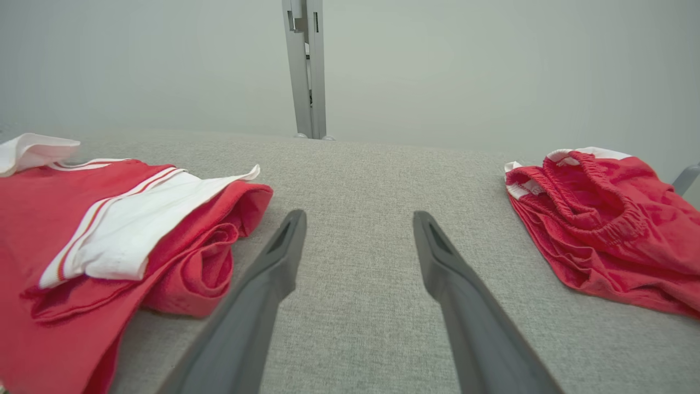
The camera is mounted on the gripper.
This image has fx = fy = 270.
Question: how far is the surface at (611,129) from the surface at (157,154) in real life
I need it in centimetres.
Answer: It's about 88 centimetres.

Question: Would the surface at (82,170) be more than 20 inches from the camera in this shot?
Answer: No.

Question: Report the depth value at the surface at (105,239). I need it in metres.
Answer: 0.16 metres or so.

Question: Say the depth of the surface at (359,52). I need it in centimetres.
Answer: I'd estimate 57 centimetres.

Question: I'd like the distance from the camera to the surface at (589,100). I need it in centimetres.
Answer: About 57 centimetres from the camera.

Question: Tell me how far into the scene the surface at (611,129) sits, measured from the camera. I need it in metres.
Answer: Roughly 0.59 metres.

